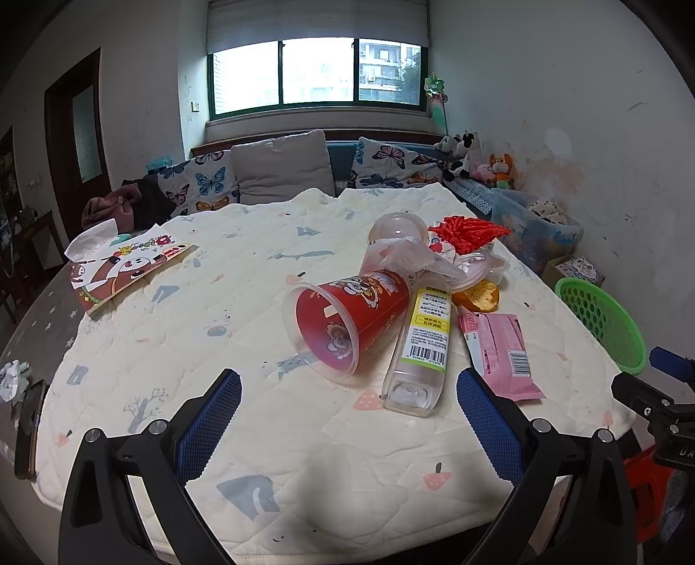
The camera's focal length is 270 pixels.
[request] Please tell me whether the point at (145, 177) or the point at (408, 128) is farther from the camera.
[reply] The point at (408, 128)
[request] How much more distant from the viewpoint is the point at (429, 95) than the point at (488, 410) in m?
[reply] 1.41 m
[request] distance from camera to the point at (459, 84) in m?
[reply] 1.46 m
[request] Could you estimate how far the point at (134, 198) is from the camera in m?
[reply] 1.24 m
